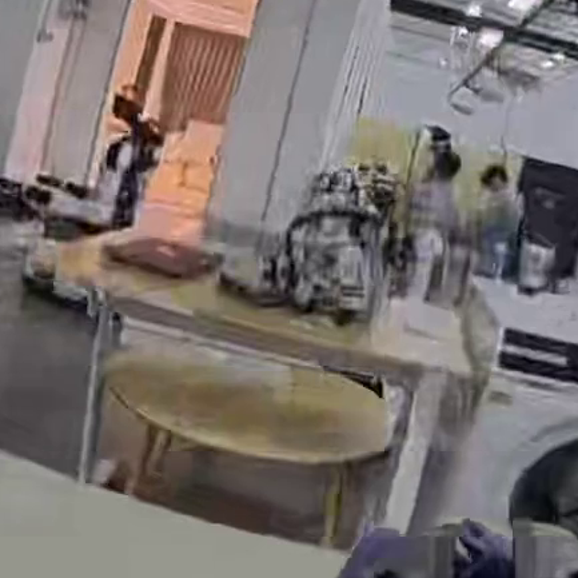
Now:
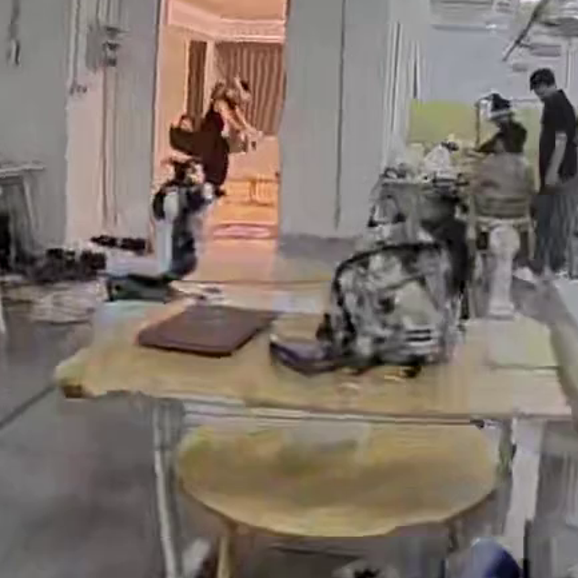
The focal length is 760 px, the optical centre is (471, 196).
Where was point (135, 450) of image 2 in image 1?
[49, 373]
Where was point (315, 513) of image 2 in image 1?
[231, 434]
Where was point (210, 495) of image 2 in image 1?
[139, 403]
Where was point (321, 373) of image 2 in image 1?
[264, 306]
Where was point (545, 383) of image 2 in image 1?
[453, 351]
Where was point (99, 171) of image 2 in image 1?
[47, 120]
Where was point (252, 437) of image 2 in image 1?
[181, 367]
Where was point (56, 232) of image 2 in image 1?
out of view
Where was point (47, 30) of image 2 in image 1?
out of view
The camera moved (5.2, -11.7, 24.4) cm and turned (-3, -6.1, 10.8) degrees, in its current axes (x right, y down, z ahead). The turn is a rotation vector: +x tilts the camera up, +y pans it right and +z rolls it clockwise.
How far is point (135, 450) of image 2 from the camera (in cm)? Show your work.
Same point in image 1: (49, 373)
Lens distortion: too large to triangulate
Depth ≈ 254.4 cm
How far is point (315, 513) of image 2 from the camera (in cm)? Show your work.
Same point in image 1: (231, 434)
Lens distortion: too large to triangulate
Depth ≈ 146.1 cm
